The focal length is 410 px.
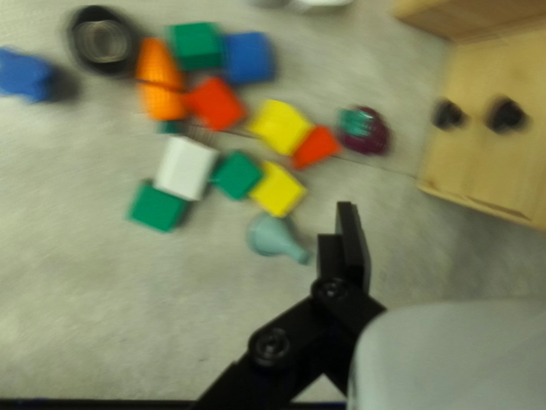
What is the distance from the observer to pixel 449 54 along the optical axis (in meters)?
0.455

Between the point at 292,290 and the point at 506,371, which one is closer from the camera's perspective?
the point at 506,371

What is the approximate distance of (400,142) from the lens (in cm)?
46.6

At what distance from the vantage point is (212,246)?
43.4 centimetres

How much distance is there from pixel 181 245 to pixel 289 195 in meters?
0.124

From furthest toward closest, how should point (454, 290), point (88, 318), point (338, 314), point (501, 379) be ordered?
point (454, 290) > point (88, 318) > point (338, 314) > point (501, 379)

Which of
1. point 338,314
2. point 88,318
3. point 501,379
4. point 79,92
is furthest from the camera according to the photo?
point 88,318

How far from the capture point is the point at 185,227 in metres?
0.421

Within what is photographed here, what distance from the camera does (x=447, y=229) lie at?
512 mm

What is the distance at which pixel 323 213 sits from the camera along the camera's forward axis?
0.460m

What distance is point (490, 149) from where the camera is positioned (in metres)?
0.367

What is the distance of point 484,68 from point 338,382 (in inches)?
15.41

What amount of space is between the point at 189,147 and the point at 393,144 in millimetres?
233

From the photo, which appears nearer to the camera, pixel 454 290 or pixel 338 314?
pixel 338 314

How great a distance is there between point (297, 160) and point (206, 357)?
0.799 ft

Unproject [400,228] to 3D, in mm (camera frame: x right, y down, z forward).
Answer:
(158, 29, 492)

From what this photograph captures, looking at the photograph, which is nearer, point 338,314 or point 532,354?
point 532,354

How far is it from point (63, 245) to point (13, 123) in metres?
0.116

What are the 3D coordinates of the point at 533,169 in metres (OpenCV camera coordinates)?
(0.212, -0.029, 0.318)

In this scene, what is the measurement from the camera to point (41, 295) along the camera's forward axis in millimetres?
399

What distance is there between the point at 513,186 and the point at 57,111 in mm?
401

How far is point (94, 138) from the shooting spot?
1.249 feet

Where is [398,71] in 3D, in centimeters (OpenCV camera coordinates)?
(14.0, -14.9, 44.5)
